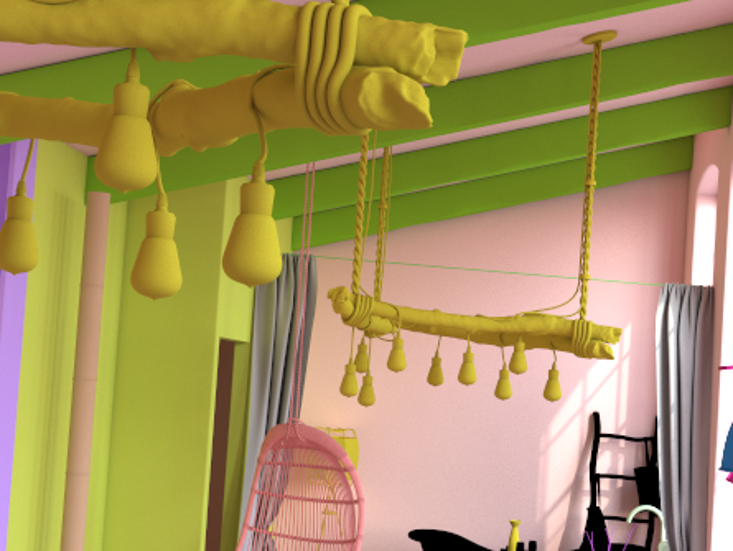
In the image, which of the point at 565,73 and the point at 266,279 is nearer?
the point at 266,279

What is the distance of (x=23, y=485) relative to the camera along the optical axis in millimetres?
7677

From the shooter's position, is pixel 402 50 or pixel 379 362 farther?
pixel 379 362

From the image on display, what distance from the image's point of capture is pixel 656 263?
12.4m

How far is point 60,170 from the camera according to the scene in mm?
7999

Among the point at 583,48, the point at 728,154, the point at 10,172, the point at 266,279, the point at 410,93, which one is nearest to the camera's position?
the point at 410,93

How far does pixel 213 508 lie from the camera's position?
1253cm

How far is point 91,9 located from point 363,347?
6.49m

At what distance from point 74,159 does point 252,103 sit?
19.4 ft

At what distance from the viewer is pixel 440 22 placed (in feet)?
20.8

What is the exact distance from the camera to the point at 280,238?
11874mm

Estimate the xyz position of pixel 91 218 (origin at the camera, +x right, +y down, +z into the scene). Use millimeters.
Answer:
(-1484, -306, 7983)

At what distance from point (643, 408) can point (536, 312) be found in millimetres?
4831

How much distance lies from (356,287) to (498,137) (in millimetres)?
3075

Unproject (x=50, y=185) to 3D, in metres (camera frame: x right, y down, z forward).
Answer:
(-1.67, -0.47, 7.84)

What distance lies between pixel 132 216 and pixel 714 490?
14.3ft

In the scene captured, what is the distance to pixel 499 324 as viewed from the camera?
7.74 meters

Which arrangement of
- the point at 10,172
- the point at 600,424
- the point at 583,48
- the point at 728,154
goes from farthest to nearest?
1. the point at 600,424
2. the point at 728,154
3. the point at 583,48
4. the point at 10,172

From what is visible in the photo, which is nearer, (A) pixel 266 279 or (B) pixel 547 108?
(A) pixel 266 279

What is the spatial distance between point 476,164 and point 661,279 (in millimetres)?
2770

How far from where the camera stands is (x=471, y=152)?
1034cm

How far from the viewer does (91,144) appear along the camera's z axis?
126 inches

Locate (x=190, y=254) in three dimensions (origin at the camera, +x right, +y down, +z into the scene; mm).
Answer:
(-1122, -130, 9393)
